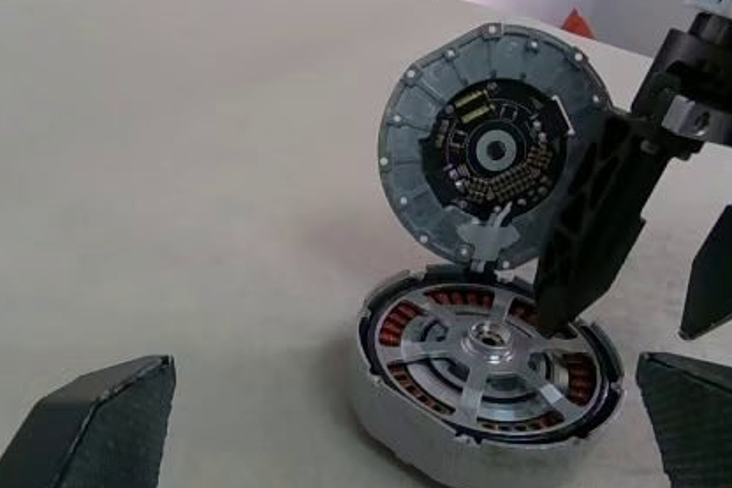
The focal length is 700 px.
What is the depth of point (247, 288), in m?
0.288
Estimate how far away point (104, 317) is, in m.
0.263
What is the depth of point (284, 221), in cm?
33.2
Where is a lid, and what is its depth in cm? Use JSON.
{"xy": [491, 125], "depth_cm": 23.3}
